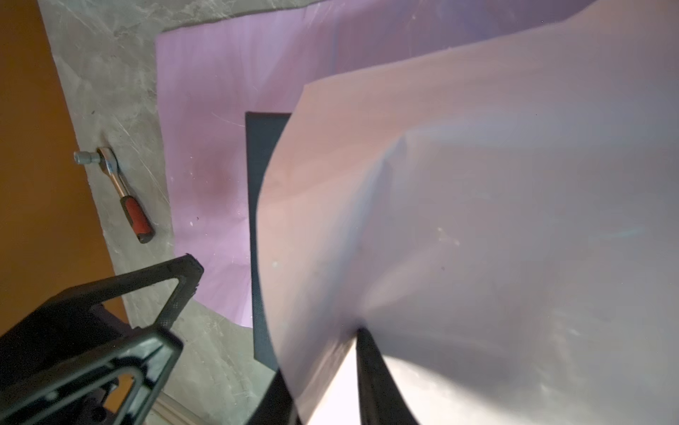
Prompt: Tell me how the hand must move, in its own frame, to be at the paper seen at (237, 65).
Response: 3.1 inches left, 3.8 inches up and 6.7 inches forward to get there.

